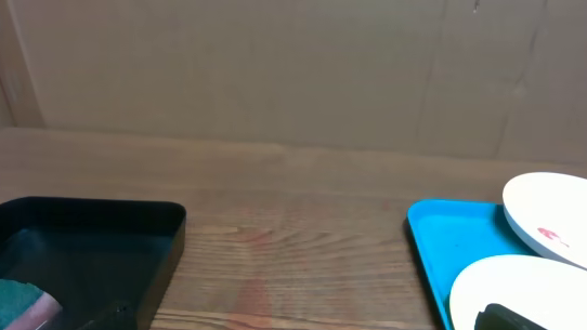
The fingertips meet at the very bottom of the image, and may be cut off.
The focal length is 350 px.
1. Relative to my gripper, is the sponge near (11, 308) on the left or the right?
left
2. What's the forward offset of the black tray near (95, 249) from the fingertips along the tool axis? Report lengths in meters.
0.22 m
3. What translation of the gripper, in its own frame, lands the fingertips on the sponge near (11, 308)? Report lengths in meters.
left by 0.22 m; down by 0.11 m; forward by 0.12 m
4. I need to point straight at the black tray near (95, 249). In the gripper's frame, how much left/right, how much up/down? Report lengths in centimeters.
left by 21 cm; down by 13 cm
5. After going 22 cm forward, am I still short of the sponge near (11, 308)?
no
